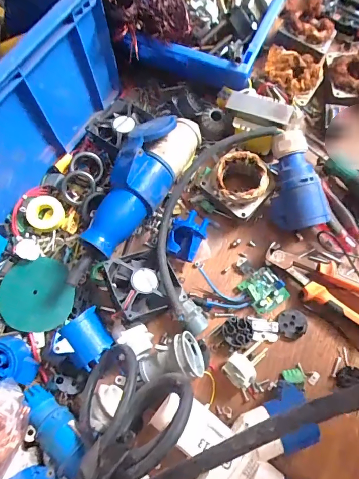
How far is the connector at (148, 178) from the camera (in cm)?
45.9
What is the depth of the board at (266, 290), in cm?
45.5
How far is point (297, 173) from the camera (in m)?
0.434
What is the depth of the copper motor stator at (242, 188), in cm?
47.6
